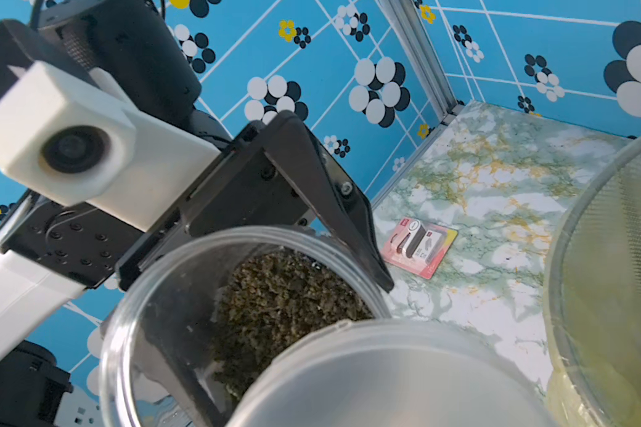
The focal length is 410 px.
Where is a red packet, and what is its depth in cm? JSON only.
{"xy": [414, 251], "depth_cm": 72.7}
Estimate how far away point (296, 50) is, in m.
0.74
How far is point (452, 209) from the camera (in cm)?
73.1
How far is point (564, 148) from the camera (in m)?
0.68
